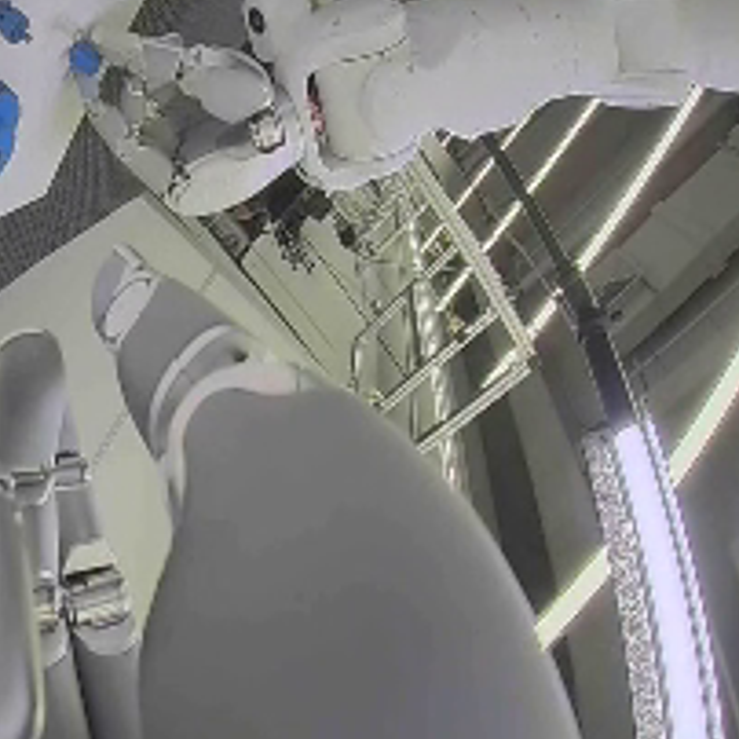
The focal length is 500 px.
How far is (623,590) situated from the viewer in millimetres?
613

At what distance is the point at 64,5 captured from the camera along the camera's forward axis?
0.741ft

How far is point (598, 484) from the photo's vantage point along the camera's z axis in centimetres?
67.3

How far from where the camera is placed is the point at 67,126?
33.6 cm

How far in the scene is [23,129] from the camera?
270 mm

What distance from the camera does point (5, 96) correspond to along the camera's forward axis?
0.691 ft

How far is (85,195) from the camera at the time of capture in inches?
19.57

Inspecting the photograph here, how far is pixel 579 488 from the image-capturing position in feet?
8.331
